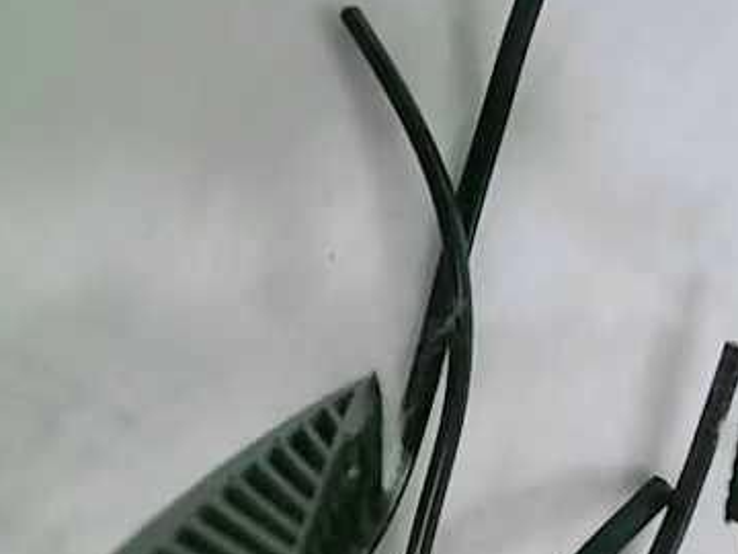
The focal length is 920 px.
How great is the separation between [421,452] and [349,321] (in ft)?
0.09

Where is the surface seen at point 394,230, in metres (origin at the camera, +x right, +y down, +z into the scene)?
(0.005, -0.008, 0.162)

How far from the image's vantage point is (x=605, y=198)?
0.17 m

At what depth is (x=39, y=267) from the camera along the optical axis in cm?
15.7

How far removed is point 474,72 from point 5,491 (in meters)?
0.11

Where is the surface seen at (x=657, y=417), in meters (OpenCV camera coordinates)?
(0.054, 0.026, 0.171)

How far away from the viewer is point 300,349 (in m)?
0.16

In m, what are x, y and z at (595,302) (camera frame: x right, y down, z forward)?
(0.042, 0.005, 0.168)

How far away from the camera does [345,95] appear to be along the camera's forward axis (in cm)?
16.0

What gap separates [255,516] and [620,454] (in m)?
0.09

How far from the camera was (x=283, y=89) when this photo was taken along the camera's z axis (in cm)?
15.9

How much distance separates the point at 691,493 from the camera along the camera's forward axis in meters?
0.17

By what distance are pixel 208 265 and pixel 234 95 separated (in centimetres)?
2.9

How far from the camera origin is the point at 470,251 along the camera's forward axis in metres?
0.16

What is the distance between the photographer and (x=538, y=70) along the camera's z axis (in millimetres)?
164

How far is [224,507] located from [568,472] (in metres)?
0.09

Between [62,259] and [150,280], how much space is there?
0.01 metres

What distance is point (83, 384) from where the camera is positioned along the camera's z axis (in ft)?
0.52
